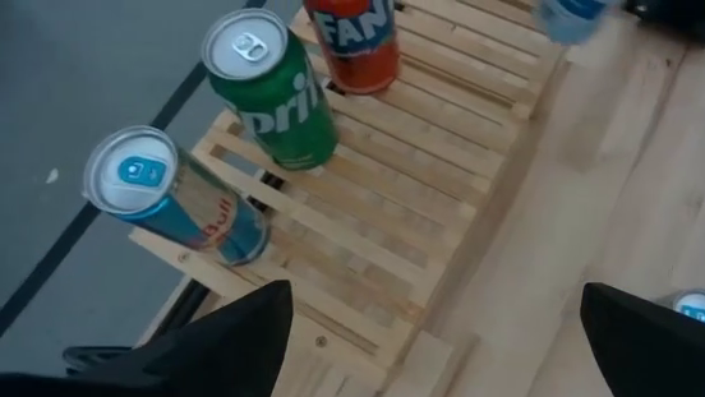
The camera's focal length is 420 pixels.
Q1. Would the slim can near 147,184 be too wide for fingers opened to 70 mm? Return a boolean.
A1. False

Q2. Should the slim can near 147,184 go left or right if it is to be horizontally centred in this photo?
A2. right

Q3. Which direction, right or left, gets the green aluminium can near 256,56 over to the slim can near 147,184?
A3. left

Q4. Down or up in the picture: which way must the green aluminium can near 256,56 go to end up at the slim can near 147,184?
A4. down

